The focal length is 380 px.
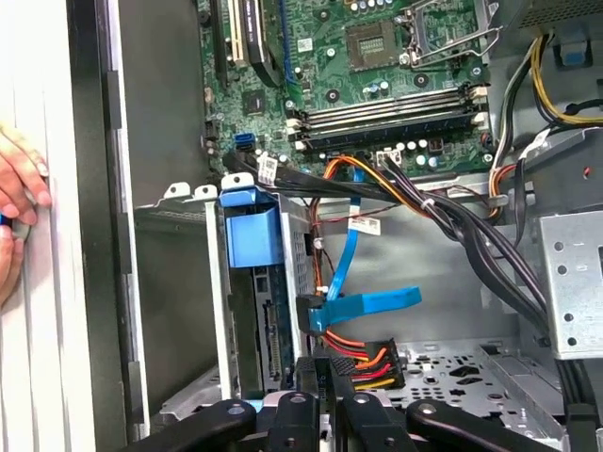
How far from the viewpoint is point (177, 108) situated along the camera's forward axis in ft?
0.963

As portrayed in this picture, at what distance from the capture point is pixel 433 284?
1.061ft

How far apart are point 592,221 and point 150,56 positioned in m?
0.271

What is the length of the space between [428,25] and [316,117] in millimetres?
121

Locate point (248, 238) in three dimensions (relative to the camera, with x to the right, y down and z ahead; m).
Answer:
(-0.026, 0.004, 0.190)

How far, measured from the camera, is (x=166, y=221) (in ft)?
0.855

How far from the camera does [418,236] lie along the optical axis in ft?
1.074

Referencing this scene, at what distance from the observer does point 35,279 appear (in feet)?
1.326

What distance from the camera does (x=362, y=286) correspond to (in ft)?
1.101

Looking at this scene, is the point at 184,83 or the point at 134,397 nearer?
the point at 134,397

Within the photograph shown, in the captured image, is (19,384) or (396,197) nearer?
(396,197)

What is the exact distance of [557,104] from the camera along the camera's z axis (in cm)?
30.1

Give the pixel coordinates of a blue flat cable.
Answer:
(367, 303)

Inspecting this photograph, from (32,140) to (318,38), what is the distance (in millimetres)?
330

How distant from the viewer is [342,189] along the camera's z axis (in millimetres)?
266

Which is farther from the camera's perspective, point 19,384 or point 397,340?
point 19,384

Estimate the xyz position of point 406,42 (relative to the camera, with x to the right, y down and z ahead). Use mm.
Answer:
(91, -162, 317)

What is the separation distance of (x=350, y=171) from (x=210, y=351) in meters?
0.186
